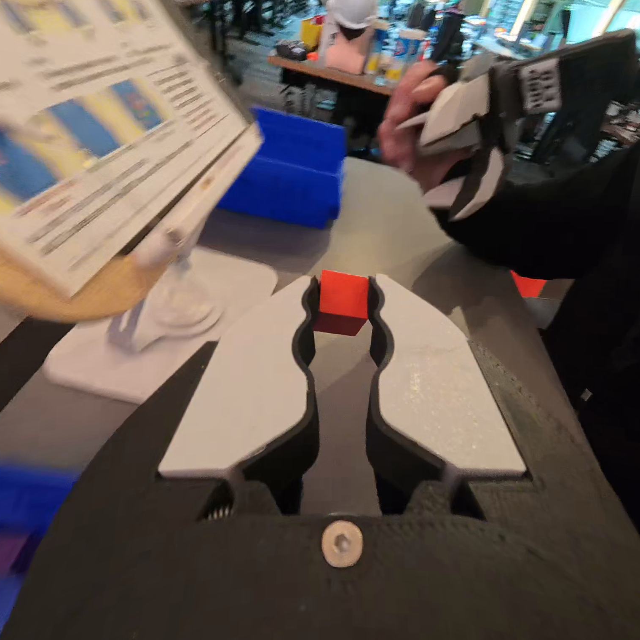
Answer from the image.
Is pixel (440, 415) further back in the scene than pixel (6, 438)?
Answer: No
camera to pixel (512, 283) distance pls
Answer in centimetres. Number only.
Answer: 55.6
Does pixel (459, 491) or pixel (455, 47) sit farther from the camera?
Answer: pixel (455, 47)
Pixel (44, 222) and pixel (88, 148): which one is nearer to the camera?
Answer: pixel (44, 222)
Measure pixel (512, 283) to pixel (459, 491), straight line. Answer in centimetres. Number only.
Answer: 59.0
